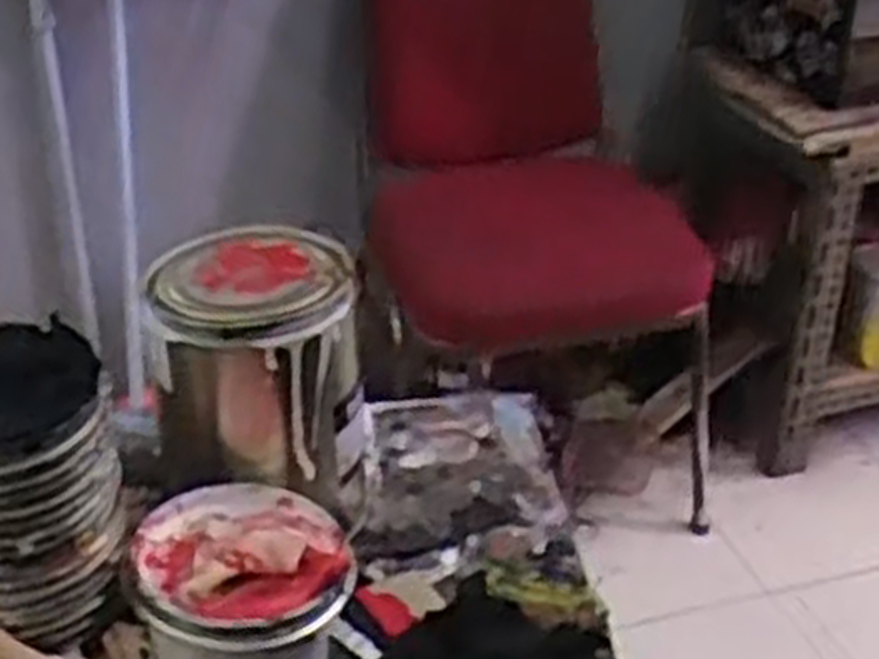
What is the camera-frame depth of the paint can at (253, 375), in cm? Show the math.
Edges: (257, 223), (257, 483)
Real span parallel to the image plane: about 13.4 cm
Span in pixels = 483 - 223 = 260 px
Focal length: about 1340 px
Distance from the camera = focal length * real span / span in pixels = 1340 * 13.4 / 260 = 69.1 cm
